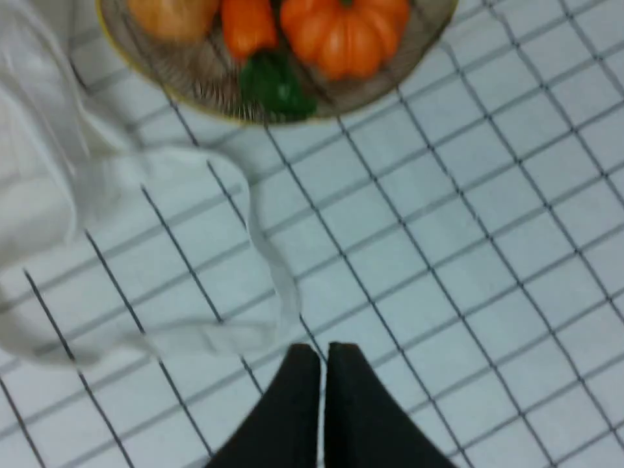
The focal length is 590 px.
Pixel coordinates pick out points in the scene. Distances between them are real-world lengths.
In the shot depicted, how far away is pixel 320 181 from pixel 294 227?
0.038 meters

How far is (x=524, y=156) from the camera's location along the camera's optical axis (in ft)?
1.376

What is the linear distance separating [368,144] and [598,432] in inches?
9.78

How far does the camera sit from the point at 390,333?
39.9 centimetres

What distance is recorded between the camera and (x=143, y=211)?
1.333 ft

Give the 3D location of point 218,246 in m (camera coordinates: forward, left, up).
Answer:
(0.404, 0.065, -0.009)

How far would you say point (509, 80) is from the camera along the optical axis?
43.0 centimetres

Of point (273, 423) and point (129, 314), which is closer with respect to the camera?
point (273, 423)

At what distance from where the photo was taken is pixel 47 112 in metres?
0.340

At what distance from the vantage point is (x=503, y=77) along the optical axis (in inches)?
16.94

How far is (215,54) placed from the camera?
1.332 feet

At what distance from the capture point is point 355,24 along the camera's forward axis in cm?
37.3

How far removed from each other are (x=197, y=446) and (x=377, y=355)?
0.133m

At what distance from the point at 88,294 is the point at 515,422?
0.299 m

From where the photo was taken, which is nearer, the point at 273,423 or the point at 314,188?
the point at 273,423

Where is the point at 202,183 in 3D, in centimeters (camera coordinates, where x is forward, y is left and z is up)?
(41.0, 7.6, 3.5)

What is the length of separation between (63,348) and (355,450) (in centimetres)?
36.0

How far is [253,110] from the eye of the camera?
1.269ft

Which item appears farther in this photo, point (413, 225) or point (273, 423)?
point (413, 225)

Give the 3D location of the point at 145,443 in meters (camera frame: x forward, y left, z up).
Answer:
(0.382, 0.108, -0.137)

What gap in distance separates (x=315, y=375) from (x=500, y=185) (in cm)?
34.6
